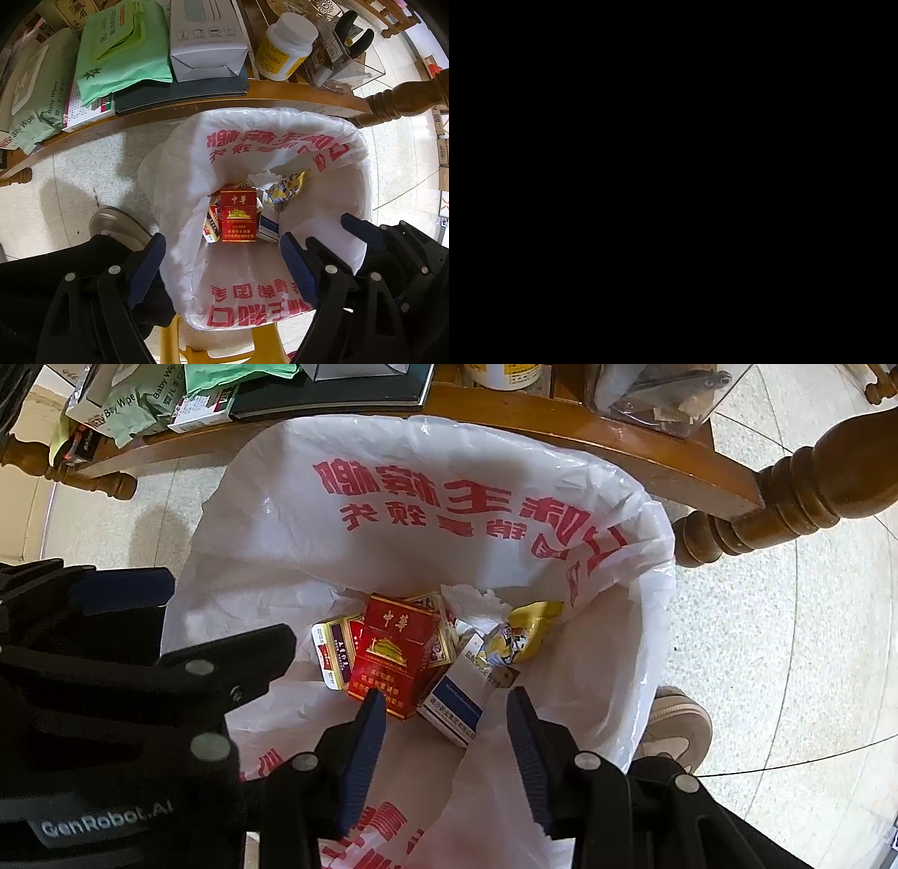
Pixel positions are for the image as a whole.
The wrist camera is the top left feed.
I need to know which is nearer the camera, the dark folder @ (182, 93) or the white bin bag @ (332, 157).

The dark folder.

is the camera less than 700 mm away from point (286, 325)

Yes.

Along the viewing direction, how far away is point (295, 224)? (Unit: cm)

About 27.3 cm.

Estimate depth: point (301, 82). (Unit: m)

About 0.188 m.

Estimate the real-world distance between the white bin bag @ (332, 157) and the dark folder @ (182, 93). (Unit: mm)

About 192 mm.

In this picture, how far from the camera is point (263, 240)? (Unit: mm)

About 309 mm.

